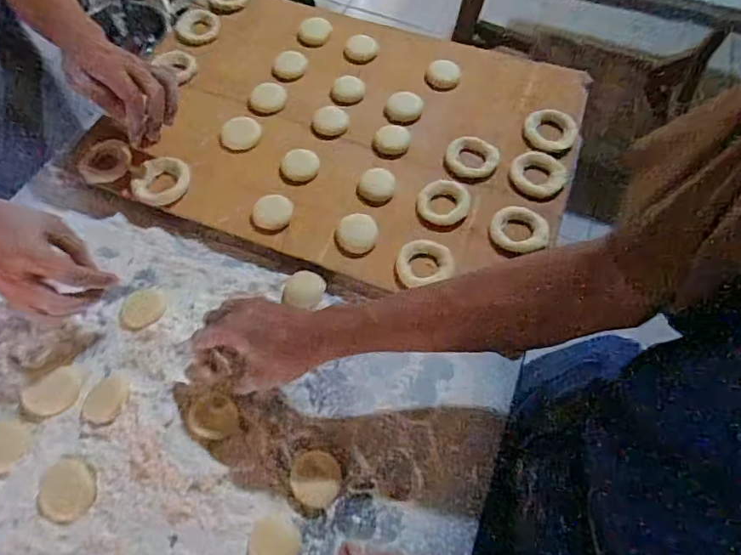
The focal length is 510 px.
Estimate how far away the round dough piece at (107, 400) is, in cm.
50.5
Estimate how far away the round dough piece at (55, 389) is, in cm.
51.3
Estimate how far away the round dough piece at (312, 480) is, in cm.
48.8
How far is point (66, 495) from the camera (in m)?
0.46
